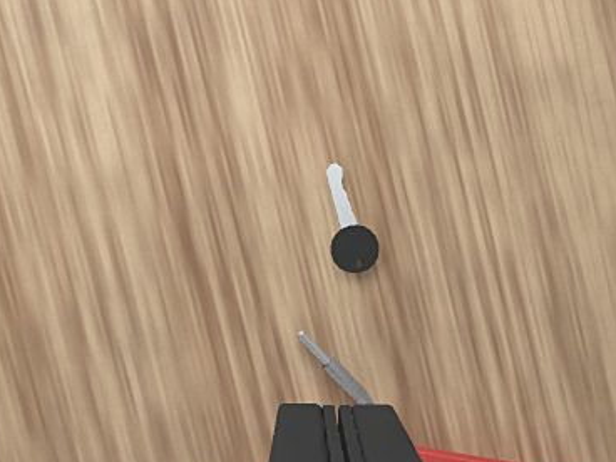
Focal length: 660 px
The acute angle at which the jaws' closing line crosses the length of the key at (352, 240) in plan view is 65°.
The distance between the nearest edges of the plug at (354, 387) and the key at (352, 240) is 3.1 centimetres.
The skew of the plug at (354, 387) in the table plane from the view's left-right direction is 47°.
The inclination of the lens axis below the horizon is 81°.
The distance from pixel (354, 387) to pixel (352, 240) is 6.3 centimetres.
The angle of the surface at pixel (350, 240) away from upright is 90°.
